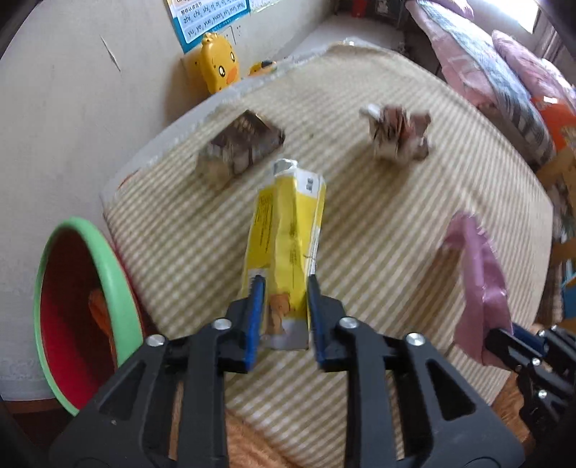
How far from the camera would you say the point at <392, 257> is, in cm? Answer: 17.1
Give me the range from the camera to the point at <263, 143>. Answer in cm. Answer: 19.9
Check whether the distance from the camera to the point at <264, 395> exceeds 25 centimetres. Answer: No
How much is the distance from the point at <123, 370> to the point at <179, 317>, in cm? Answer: 12.1
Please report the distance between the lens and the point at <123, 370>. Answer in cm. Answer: 4.7
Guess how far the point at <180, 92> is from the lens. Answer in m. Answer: 0.489
